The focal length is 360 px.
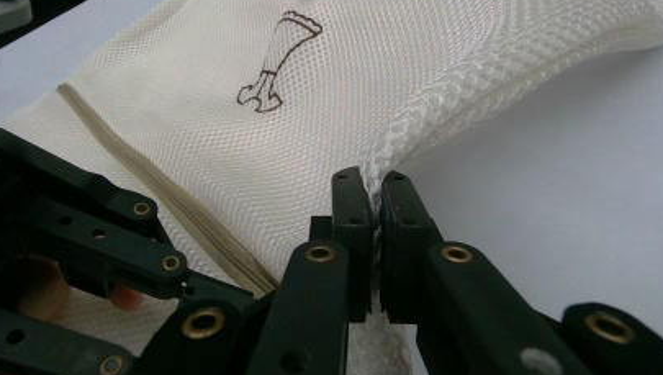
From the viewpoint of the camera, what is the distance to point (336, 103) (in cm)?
19.3

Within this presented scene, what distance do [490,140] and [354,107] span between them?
0.255ft

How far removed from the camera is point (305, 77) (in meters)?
0.205

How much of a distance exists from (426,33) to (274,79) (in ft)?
0.299

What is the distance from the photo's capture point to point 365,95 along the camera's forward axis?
189 millimetres

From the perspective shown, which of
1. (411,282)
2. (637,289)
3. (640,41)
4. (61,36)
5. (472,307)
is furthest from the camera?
(61,36)

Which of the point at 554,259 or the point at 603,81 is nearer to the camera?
the point at 554,259

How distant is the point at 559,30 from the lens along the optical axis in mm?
126

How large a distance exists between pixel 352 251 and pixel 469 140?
145mm

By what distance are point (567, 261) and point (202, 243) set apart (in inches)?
6.44

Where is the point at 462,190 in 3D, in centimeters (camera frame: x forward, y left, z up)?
(18.1, -6.7, -0.2)

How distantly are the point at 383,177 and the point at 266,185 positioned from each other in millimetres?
91

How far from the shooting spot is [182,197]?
189 mm

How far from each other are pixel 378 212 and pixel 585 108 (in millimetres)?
167

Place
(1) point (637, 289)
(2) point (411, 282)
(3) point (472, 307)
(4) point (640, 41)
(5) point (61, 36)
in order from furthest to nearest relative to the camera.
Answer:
(5) point (61, 36) → (4) point (640, 41) → (1) point (637, 289) → (2) point (411, 282) → (3) point (472, 307)

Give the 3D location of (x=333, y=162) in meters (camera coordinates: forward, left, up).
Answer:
(0.177, -0.001, 0.012)

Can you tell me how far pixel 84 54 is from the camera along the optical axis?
36.5 centimetres

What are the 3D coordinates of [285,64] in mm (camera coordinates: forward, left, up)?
(213, 27, 74)

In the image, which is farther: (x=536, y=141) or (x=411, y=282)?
(x=536, y=141)

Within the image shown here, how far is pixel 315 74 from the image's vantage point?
7.98 inches

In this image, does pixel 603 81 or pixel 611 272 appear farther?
pixel 603 81

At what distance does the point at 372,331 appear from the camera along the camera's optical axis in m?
0.091

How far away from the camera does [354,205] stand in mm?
86
